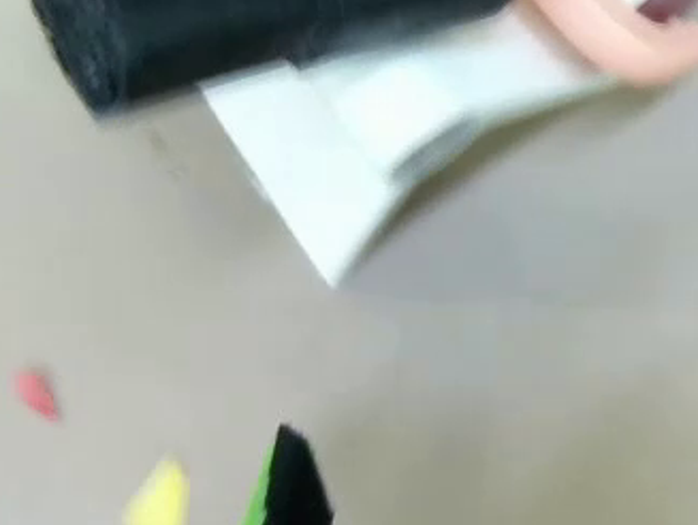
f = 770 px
Looking through the camera, the point at (551, 184) is about twenty-three centimetres away.
Looking through the camera, the point at (383, 144) is about fifteen centimetres away.
Looking through the camera, the point at (127, 193) is about twenty-six centimetres away.
Looking through the camera, the point at (506, 139) is about twenty-three centimetres away.
